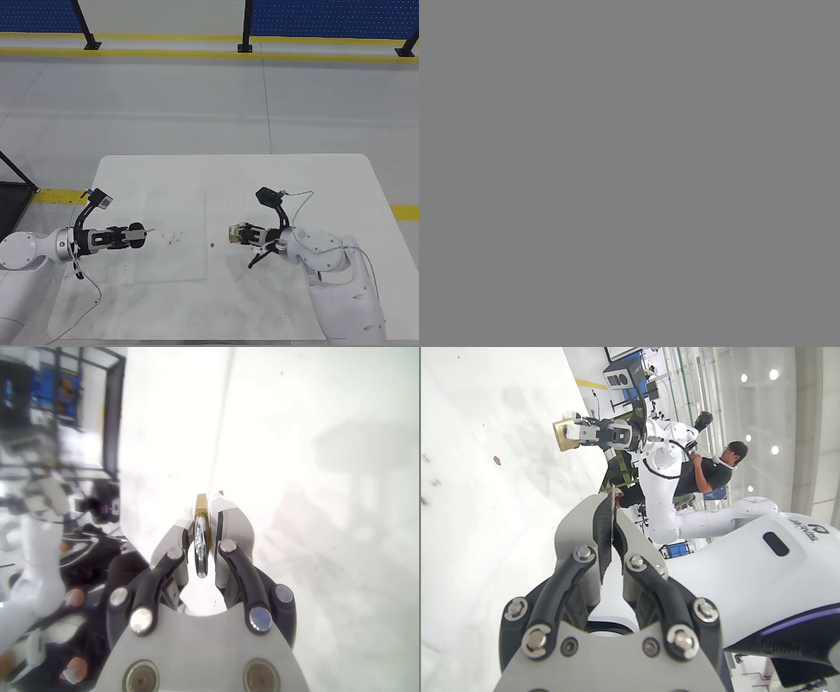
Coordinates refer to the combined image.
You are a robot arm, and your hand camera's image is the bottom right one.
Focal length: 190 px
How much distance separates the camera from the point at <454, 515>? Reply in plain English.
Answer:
The point at <454, 515> has a depth from the camera of 19.0 centimetres.
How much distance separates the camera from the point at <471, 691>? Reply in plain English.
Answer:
Relative to the camera, the point at <471, 691> sits at a depth of 16.8 centimetres.
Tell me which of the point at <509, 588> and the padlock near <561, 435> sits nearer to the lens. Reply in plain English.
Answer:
Comparing the point at <509, 588> and the padlock near <561, 435>, the smaller distance from the camera belongs to the point at <509, 588>.
